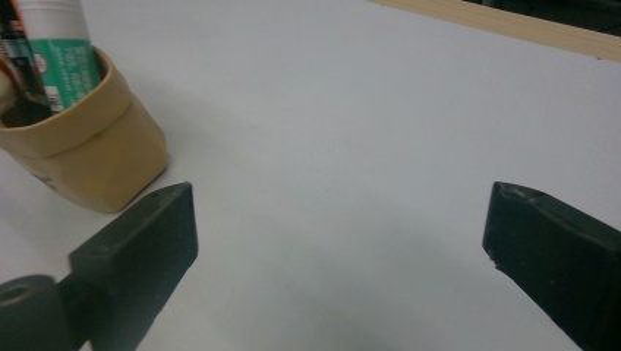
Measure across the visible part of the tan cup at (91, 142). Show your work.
Actual span ≈ 6.5 cm
Opposite edges: (43, 180), (141, 104)
Span in the image = √((141 - 43)² + (180 - 104)²) = 124 px
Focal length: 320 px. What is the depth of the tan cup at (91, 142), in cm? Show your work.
Depth = focal length · actual span / span in the image = 320 · 6.5 / 124 = 16.8 cm
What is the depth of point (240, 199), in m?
0.201
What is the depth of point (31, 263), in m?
0.182
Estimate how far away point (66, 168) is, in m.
0.161
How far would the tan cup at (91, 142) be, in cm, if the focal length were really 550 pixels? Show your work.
Depth = focal length · actual span / span in the image = 550 · 6.5 / 124 = 28.8 cm
